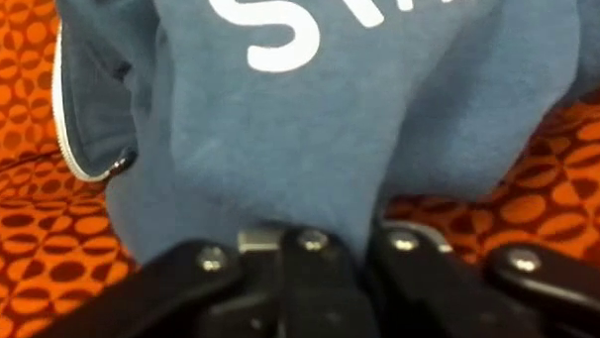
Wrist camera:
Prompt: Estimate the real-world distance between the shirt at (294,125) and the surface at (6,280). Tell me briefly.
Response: About 12.9 cm.

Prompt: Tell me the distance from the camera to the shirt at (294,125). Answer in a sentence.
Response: I'd say 15.9 cm.

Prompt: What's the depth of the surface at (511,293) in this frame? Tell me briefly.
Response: Looks like 12.3 cm.

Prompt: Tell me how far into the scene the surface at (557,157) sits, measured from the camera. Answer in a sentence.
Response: Its depth is about 24.3 cm.

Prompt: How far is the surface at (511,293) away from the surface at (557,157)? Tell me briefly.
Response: 13.1 cm or so.

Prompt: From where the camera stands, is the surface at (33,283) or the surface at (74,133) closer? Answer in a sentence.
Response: The nearer one is the surface at (33,283).

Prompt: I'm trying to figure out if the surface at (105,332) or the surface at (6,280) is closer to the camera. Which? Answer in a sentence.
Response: The surface at (105,332) is nearer the lens.

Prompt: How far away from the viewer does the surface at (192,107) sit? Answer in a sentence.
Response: It's roughly 16.0 cm from the lens.

